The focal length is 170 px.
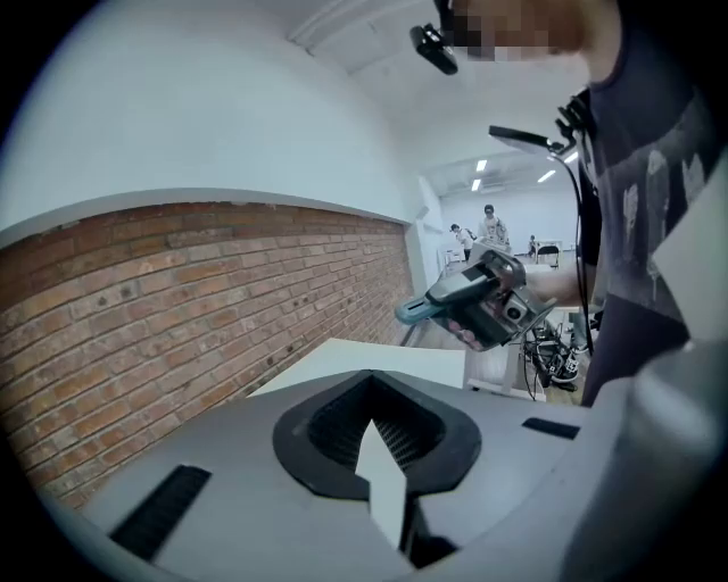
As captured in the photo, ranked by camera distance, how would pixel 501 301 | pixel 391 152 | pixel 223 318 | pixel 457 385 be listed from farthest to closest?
pixel 391 152 → pixel 223 318 → pixel 457 385 → pixel 501 301

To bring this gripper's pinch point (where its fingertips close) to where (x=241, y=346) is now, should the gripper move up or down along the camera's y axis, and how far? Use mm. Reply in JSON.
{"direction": "down", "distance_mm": 145}

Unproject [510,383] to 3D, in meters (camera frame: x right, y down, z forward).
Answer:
(0.946, 0.620, 0.846)

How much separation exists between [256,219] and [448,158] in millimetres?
2031

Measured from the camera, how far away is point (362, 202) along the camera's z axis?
3.315 ft

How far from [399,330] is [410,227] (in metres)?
1.209

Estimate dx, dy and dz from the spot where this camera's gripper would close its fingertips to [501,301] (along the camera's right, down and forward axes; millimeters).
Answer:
(171, -37, 83)

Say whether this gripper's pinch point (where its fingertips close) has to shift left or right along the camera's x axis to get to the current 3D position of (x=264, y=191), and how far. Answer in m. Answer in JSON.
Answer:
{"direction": "left", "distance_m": 0.351}

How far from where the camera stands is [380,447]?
0.845ft

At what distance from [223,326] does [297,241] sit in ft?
1.554

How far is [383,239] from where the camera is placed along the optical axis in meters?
1.534

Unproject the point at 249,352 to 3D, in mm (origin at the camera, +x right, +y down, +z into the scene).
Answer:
(-418, 229, 530)

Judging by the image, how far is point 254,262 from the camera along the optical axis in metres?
0.575

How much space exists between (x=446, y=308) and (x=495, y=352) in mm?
1638

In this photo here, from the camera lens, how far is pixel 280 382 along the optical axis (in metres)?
0.501

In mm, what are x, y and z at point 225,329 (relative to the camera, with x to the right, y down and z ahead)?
(-463, 131, 469)

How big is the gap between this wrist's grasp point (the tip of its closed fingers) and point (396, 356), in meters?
0.482

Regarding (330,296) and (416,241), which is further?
(416,241)

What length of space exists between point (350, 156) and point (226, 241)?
2.939 ft

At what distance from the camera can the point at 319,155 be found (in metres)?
0.701

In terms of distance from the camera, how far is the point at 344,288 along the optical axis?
1.017 meters

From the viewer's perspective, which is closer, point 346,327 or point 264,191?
point 264,191

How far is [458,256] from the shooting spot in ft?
13.291

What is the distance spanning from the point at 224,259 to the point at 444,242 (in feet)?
16.535

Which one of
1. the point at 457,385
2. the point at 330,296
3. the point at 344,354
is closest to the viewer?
the point at 457,385

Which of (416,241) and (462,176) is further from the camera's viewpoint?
(462,176)

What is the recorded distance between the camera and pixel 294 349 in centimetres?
69.6
